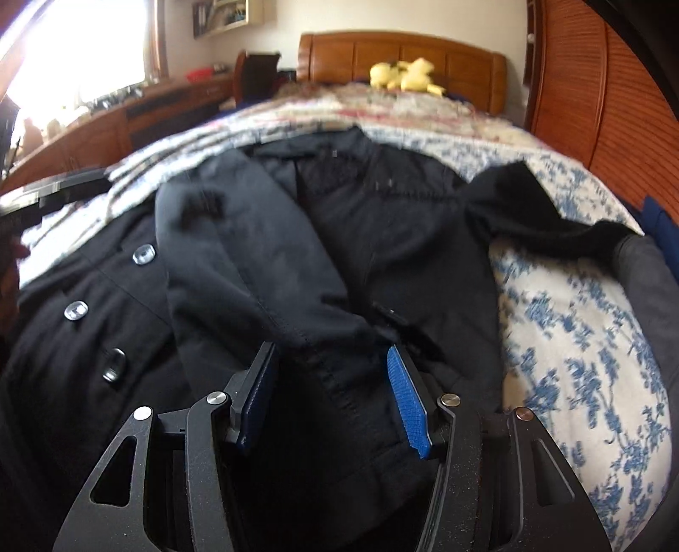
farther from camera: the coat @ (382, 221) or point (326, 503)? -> The coat @ (382, 221) is the more distant one.
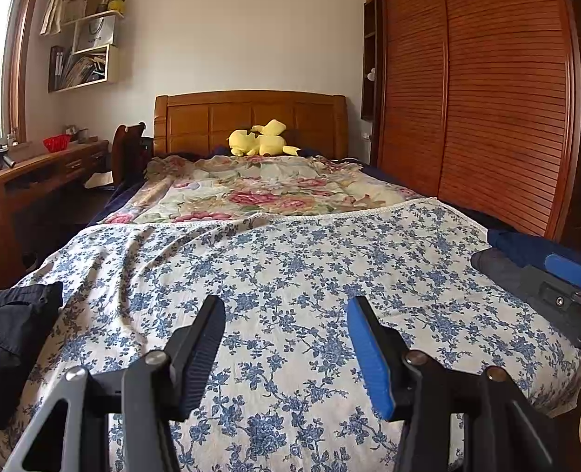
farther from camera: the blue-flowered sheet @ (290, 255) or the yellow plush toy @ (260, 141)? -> The yellow plush toy is the more distant one.
